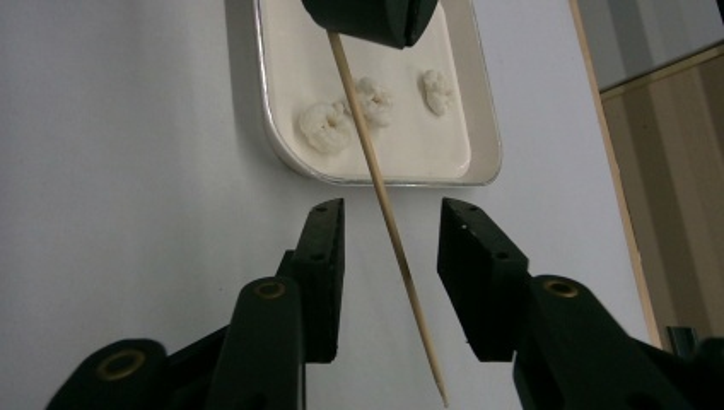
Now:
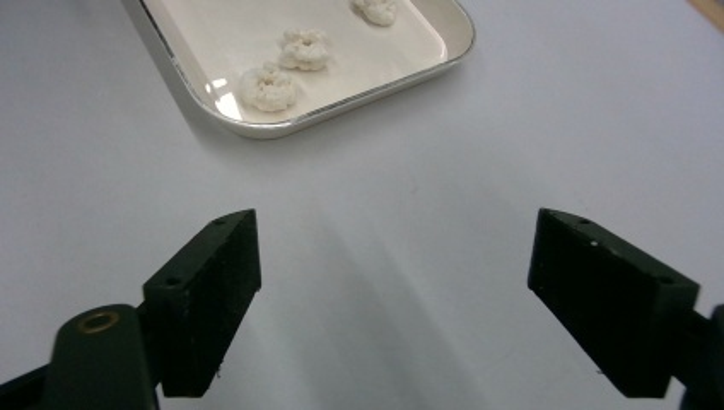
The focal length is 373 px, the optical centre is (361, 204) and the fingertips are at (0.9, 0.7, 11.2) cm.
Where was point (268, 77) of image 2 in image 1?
[334, 120]
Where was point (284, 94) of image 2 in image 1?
[339, 143]
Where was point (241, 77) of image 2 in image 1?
[310, 106]
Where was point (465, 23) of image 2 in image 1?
[496, 157]
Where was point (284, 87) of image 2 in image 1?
[342, 136]
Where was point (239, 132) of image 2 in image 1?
[283, 158]
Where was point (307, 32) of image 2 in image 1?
[381, 90]
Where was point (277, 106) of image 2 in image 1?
[328, 151]
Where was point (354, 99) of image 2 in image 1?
[397, 184]
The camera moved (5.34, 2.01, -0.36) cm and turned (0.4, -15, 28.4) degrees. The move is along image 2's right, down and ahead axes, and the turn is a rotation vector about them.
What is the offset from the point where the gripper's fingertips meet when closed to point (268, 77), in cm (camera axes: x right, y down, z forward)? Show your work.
Match in image 1: (334, 120)
Lens distortion: small
Without the rotation = (334, 120) rotated by (-0.4, 15, -28.4) degrees = (392, 122)
Disparity in x = 392 - 268 = 124 px
Pixels from centre = 392 - 361 = 31 px
Depth = (focal length * move right - pixels from centre * move ahead) / disparity = (373 * 5.34 - 31 * (-0.36)) / 124 = (1991.82 - (-11.16)) / 124 = 2002.98 / 124 = 16.2 cm
Right of the camera = (x - centre x) * depth / focal length = (268 - 361) * 16.2 / 373 = -4.0 cm
Down from the camera = (y - centre y) * depth / focal length = (77 - 204) * 16.2 / 373 = -5.5 cm
Offset = (right, down, depth) - fingertips = (-4.0, -5.5, 16.2) - (0.9, 0.7, 11.2) = (-4.9, -6.2, 5.0) cm
Between the fingers? no
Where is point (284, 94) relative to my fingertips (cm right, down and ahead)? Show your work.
Match in image 1: (339, 143)
Lens distortion: small
Without the rotation = (339, 143) rotated by (-0.4, 15, -28.4) degrees = (407, 139)
Disparity in x = 407 - 284 = 123 px
Pixels from centre = 407 - 361 = 46 px
Depth = (focal length * move right - pixels from centre * move ahead) / disparity = (373 * 5.34 - 46 * (-0.36)) / 123 = (1991.82 - (-16.56)) / 123 = 2008.38 / 123 = 16.3 cm
Right of the camera = (x - centre x) * depth / focal length = (284 - 361) * 16.3 / 373 = -3.4 cm
Down from the camera = (y - centre y) * depth / focal length = (94 - 204) * 16.3 / 373 = -4.8 cm
Offset = (right, down, depth) - fingertips = (-3.4, -4.8, 16.3) - (0.9, 0.7, 11.2) = (-4.3, -5.5, 5.1) cm
Between the fingers? no
